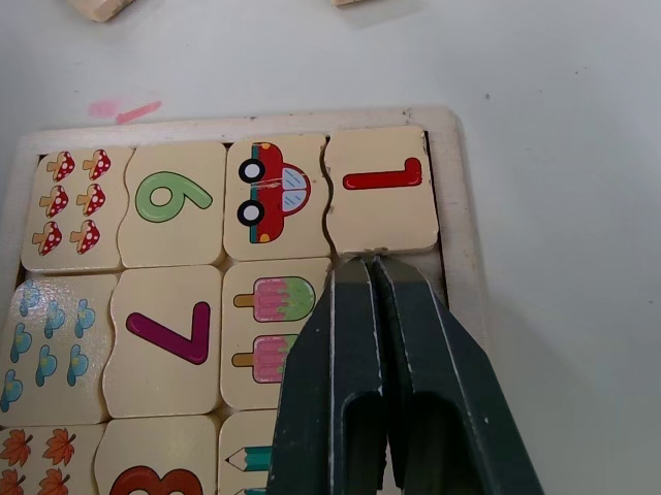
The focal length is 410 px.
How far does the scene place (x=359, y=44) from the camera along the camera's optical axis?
134 millimetres

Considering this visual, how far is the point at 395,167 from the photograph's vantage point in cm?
11.6

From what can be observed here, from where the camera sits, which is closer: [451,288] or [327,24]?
[451,288]

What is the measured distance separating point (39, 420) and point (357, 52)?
13.8 cm

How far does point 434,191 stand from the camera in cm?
11.6

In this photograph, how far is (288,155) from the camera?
11.8 cm

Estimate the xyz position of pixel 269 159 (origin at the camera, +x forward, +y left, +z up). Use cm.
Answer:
(11.8, 1.8, 2.5)

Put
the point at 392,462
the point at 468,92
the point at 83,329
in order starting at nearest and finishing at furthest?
1. the point at 392,462
2. the point at 83,329
3. the point at 468,92

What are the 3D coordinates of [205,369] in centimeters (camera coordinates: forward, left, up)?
(10.2, 3.2, -3.1)

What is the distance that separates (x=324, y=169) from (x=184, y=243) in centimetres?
4.4

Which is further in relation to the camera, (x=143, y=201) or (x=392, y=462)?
(x=143, y=201)

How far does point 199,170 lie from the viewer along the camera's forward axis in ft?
0.389

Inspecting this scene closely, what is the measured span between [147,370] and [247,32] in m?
0.110

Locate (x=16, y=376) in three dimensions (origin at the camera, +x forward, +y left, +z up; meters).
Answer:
(0.104, 0.081, -0.033)

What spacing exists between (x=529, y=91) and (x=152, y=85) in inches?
4.76

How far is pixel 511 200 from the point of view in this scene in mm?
118

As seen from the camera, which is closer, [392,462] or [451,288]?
[392,462]

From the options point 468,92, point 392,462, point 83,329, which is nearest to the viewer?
point 392,462

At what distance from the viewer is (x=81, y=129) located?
12.6cm

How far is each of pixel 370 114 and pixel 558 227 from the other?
64 mm

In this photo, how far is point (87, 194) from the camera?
0.385 feet

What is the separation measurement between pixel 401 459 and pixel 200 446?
55mm

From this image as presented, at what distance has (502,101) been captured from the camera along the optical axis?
0.128 metres
